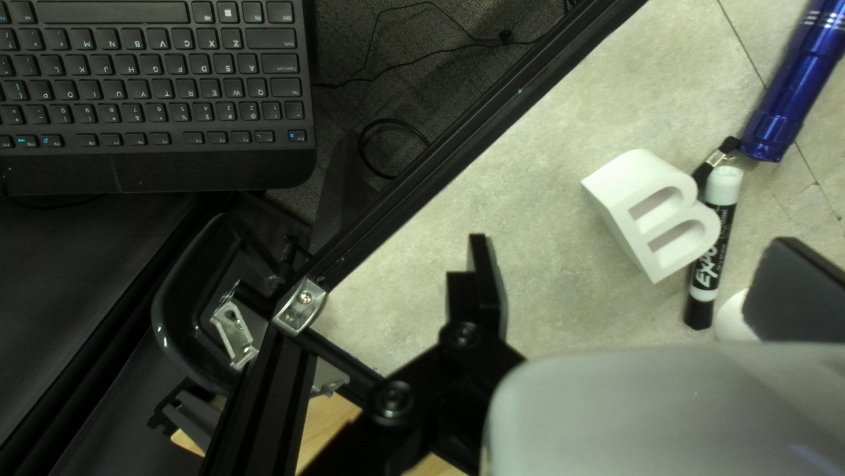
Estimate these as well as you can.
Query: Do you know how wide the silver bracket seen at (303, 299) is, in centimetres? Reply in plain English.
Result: The breadth of the silver bracket seen at (303, 299) is about 2.4 centimetres.
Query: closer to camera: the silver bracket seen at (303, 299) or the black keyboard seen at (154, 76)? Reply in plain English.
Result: In this photo, of the silver bracket seen at (303, 299) and the black keyboard seen at (154, 76), the one closer to the camera is the silver bracket.
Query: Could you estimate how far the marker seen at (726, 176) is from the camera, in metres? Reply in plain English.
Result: The distance between the lens and the marker seen at (726, 176) is 0.277 metres.
